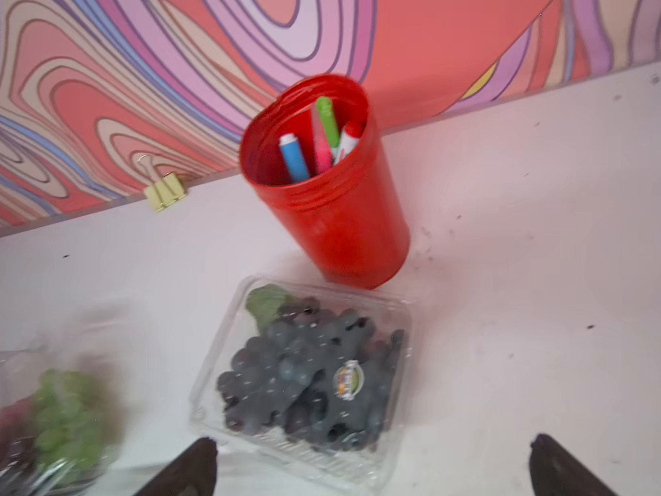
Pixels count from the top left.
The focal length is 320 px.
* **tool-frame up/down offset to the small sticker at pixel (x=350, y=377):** Down: 8 cm.
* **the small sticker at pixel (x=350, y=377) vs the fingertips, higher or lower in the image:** Higher.
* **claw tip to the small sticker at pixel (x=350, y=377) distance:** 14 cm.
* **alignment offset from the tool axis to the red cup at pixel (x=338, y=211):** Left: 3 cm, then up: 2 cm.
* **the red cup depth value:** 24 cm.
